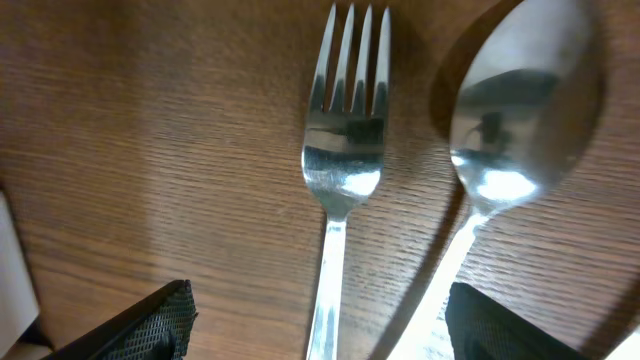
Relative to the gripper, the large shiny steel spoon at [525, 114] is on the right.
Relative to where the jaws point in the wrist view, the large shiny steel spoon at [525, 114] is 0.05 m up.
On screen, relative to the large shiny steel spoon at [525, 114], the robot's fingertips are lower.
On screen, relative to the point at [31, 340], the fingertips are higher.
